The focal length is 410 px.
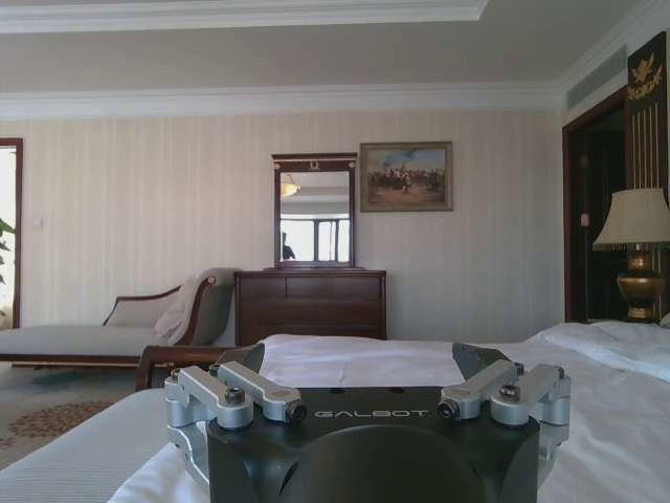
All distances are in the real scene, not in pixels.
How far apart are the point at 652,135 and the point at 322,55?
221.0 cm

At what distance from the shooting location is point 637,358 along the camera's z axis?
3.712ft

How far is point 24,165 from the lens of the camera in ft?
12.083

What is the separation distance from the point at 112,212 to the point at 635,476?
396.9 cm

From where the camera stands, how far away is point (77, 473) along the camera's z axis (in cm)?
92.4

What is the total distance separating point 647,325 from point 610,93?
201.2 cm

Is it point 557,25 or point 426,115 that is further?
point 426,115

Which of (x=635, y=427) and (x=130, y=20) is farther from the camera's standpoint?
(x=130, y=20)

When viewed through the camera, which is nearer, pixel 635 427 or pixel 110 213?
pixel 635 427

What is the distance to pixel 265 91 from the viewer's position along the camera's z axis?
142.00 inches

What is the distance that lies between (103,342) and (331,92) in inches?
106.37

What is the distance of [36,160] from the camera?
3.681 m

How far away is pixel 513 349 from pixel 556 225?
244.9 centimetres

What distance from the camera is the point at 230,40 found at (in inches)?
111.99

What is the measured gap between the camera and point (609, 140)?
3.233m

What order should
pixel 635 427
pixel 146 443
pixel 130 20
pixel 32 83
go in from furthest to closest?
pixel 32 83, pixel 130 20, pixel 146 443, pixel 635 427

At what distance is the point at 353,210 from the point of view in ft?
11.606

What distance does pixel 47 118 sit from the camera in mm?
3687

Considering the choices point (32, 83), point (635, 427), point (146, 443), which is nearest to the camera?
point (635, 427)

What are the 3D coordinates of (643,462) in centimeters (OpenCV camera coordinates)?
(45.6, 30.5, 61.0)

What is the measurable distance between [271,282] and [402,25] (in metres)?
1.989

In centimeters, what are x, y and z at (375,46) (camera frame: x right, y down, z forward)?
(27.2, -150.9, 293.0)

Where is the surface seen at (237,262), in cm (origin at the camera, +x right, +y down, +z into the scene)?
(-87.1, 4.1, 359.3)
